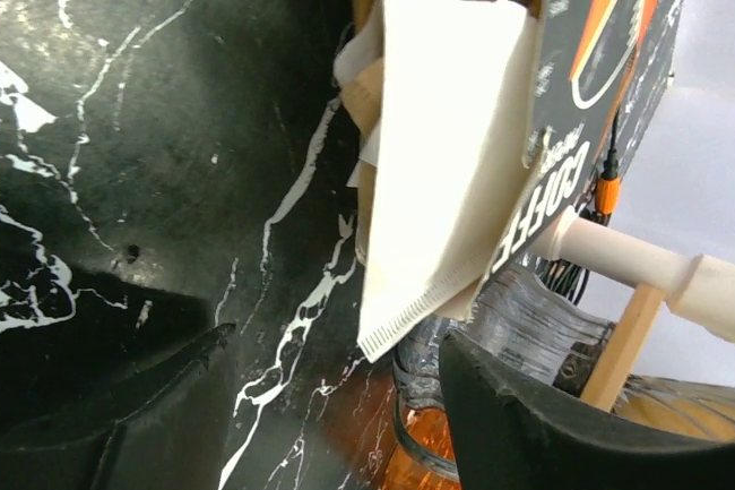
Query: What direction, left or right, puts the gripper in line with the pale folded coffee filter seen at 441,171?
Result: The answer is right.
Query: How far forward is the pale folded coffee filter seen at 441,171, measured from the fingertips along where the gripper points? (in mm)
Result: The pale folded coffee filter seen at 441,171 is 27 mm ahead.
